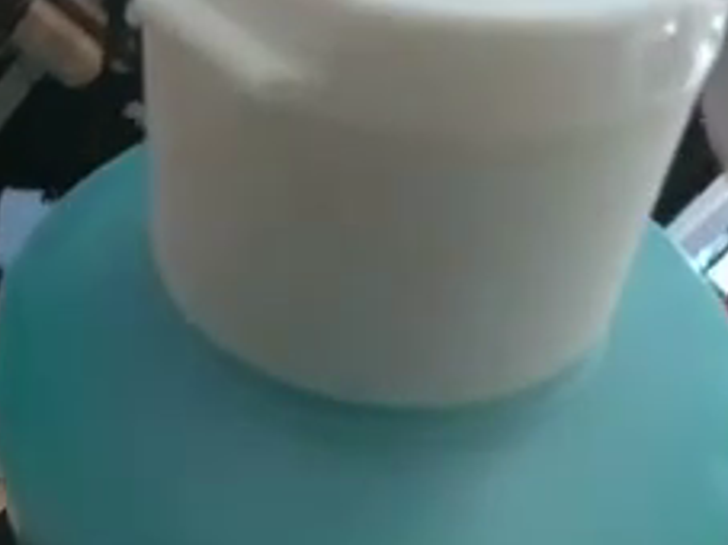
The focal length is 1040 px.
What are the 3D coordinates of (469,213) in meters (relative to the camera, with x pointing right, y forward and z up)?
(0.005, 0.047, 0.003)

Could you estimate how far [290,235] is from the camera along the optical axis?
48mm

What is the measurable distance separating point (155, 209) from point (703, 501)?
35 millimetres

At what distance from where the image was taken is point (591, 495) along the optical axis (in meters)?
0.058

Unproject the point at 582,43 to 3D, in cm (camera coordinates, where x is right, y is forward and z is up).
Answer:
(0.9, 4.3, 0.9)

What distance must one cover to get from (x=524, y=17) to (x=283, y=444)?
0.082ft

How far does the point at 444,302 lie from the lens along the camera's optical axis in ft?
0.165

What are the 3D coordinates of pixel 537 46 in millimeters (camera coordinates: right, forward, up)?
(7, 43, 9)

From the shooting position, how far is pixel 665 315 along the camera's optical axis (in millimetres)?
66

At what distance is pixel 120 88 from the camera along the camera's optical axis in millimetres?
1903

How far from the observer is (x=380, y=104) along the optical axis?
0.142ft

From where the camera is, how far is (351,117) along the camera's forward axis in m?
0.044

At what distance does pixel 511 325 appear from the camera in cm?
5.2

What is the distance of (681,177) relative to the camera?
0.637m

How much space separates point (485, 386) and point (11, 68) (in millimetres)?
1891
